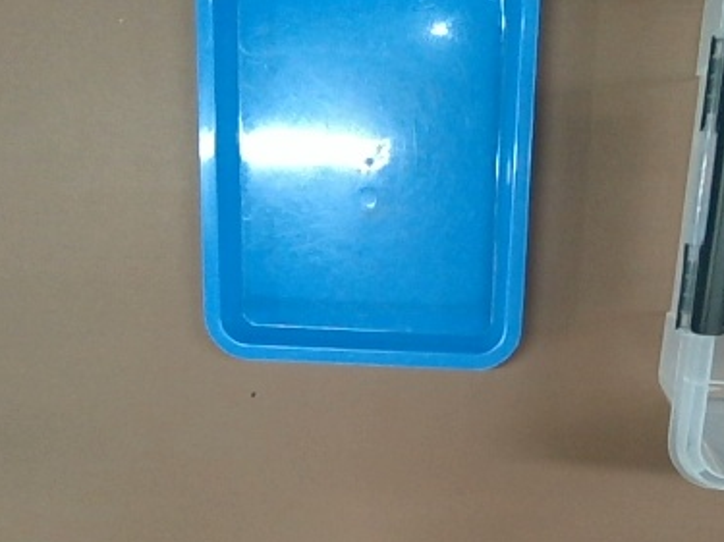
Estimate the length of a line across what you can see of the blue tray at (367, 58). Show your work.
Actual size ≈ 26.4 cm
Edges: (199, 144), (529, 152)
Apparent size = sqrt((529 - 199)^2 + (152 - 144)^2) = 330 px
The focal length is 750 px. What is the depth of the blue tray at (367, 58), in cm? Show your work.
Distance from the camera = focal length * actual size / apparent size = 750 * 26.4 / 330 = 60.0 cm
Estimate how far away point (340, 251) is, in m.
0.636
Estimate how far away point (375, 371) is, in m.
0.658
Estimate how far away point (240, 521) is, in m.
0.694
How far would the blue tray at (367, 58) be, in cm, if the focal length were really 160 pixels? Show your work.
Distance from the camera = focal length * actual size / apparent size = 160 * 26.4 / 330 = 12.8 cm
